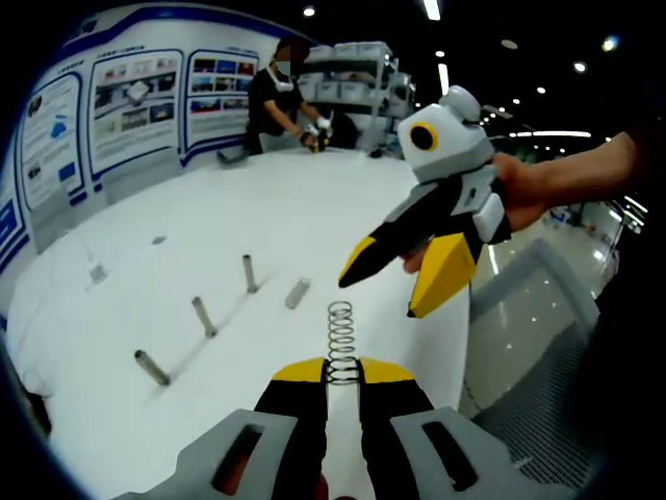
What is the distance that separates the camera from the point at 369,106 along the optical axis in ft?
6.46

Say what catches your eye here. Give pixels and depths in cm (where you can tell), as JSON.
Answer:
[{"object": "pins", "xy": [204, 317], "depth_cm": 20.4}, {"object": "held spring", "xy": [341, 332]}, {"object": "loose spring", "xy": [298, 293], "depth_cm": 29.3}]

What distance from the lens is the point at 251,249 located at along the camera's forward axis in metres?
0.38

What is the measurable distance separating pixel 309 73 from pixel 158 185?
2.65m

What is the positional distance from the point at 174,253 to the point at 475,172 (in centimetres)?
47.2

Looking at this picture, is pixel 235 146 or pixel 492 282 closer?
pixel 492 282

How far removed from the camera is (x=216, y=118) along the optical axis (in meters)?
1.75

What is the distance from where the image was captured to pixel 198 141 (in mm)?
1694

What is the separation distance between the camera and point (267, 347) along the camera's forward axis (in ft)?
0.74

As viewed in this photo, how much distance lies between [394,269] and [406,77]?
138.98 inches

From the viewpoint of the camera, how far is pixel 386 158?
1498mm

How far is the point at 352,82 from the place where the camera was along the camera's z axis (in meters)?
1.91

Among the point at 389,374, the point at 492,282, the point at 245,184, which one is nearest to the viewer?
the point at 389,374

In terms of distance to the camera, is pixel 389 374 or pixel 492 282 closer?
pixel 389 374

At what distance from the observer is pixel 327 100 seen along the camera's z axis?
6.694 feet

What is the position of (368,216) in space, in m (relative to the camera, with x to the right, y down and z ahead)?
(0.081, -0.099, 0.548)

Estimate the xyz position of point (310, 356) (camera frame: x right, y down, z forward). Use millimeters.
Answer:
(-29, 111, 224)

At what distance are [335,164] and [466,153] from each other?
1.04 m
